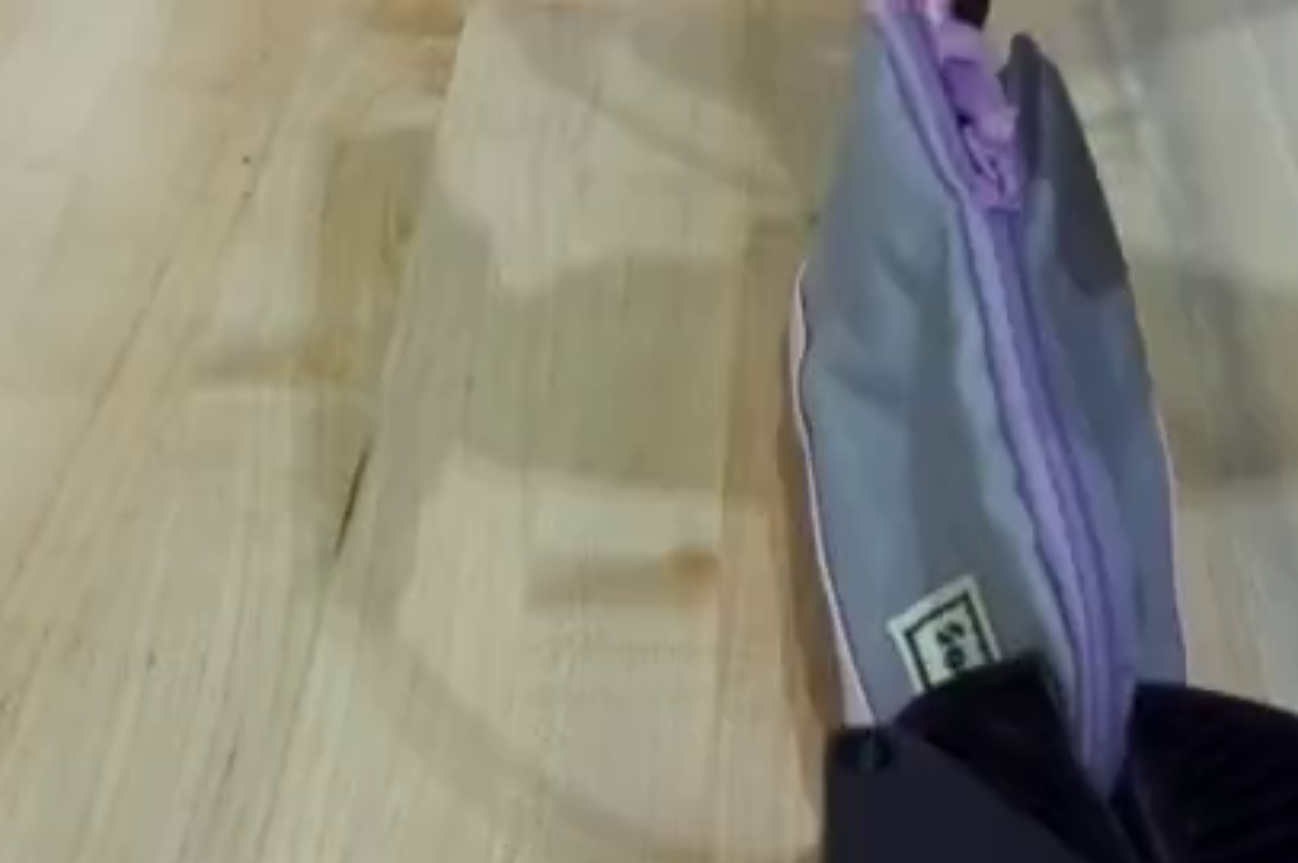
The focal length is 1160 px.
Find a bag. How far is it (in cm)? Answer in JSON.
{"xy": [983, 442], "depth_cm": 20.0}
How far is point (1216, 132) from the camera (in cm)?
39.5
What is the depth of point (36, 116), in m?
0.334
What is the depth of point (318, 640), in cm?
26.6
